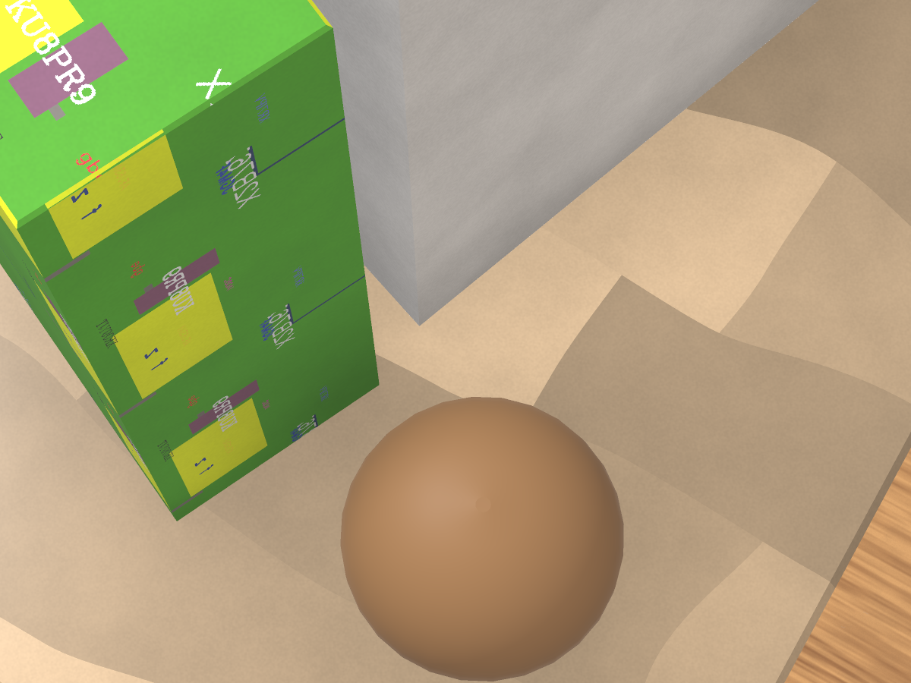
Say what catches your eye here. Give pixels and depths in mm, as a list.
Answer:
- ball [482, 539]: 482 mm

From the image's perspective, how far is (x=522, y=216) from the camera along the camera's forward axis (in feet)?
1.82

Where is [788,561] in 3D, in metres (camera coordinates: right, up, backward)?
(0.083, -0.055, -0.547)

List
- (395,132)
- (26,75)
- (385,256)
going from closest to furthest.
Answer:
(26,75) → (395,132) → (385,256)

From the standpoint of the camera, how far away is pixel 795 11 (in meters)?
0.59

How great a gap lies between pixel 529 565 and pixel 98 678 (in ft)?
0.40

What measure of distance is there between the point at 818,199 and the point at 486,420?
13.1cm

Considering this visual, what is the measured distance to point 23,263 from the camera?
418 mm

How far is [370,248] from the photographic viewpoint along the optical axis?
0.55 meters

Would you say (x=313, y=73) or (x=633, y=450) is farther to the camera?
(x=633, y=450)

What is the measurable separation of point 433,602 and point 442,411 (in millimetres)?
46

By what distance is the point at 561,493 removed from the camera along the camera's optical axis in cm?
49.0

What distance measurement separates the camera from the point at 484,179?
0.51 m

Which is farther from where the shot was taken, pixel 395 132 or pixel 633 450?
pixel 633 450

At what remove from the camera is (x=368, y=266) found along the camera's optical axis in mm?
569

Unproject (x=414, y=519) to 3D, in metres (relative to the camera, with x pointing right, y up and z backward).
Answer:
(-0.009, -0.040, -0.486)

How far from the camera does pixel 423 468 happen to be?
19.30 inches
